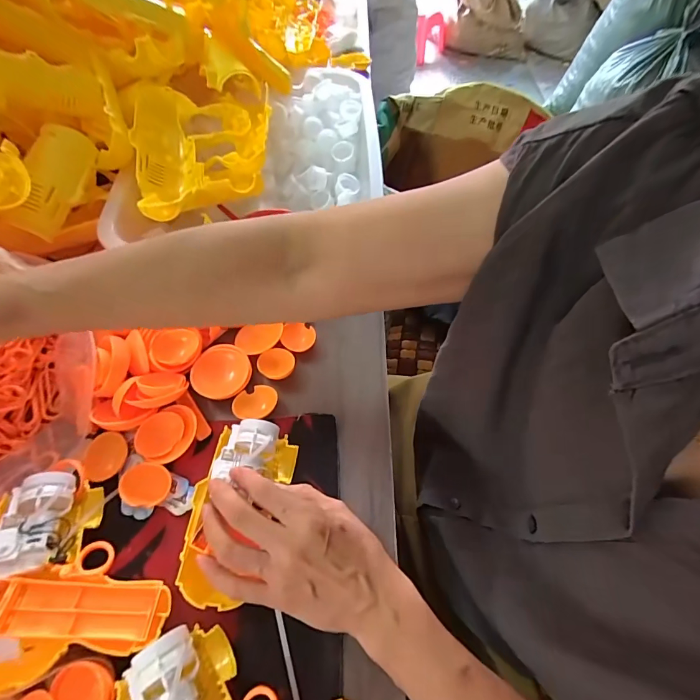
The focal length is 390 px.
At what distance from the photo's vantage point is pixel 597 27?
1.440 m

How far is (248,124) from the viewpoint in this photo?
0.473 metres

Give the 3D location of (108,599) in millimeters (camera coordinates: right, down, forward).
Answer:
(-178, 184, 298)

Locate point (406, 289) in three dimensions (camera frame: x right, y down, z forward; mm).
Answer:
(36, -39, 243)

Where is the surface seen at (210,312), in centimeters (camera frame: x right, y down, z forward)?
(-9.4, -2.6, 26.4)

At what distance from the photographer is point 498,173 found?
0.212 meters

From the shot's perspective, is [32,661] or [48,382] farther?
[48,382]

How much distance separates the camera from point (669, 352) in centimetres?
15.4

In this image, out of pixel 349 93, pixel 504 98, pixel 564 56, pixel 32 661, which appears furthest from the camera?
pixel 564 56

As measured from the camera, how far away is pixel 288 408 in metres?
0.398

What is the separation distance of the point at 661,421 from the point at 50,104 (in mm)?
599

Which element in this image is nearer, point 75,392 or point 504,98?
point 75,392

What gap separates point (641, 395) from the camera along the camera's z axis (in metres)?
0.163

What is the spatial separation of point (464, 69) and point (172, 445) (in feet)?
8.015

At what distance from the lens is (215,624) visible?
0.935 ft

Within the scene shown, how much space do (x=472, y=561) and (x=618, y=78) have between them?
1731 millimetres

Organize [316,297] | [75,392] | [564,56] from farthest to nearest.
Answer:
[564,56] > [75,392] > [316,297]

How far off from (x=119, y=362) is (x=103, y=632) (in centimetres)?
21.4

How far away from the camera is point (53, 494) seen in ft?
1.039

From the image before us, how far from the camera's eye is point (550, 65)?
198.5 cm

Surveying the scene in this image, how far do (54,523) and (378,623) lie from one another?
258 millimetres

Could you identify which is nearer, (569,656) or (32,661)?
(569,656)

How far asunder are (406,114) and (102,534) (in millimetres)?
903
